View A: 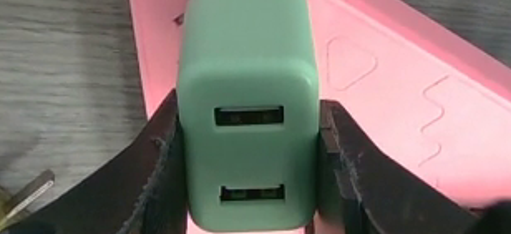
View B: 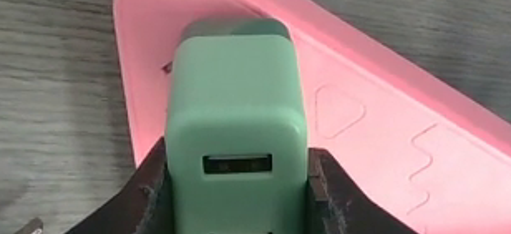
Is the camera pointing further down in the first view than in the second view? Yes.
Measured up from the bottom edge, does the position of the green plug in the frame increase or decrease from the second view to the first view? Increase.
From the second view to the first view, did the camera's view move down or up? Down.
